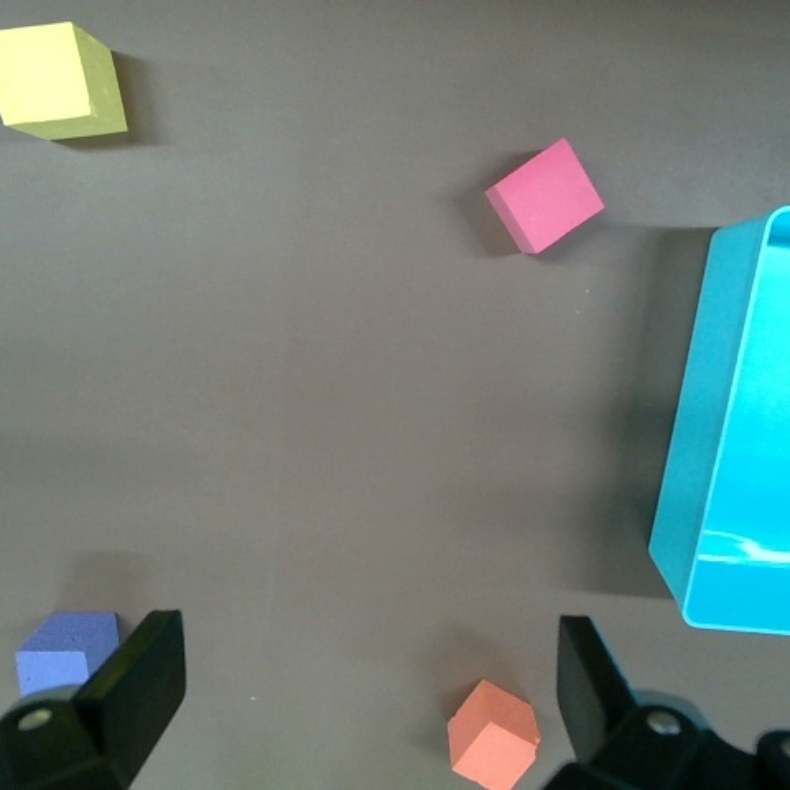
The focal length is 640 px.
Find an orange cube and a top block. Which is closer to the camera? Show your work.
Orange cube: pixel (492, 733), depth ≈ 55.9 cm
Top block: pixel (55, 78), depth ≈ 43.8 cm
Compare the depths: 43.8 < 55.9
Closer: top block
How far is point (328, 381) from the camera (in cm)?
55.1
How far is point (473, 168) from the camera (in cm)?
51.4
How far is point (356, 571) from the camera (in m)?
0.592
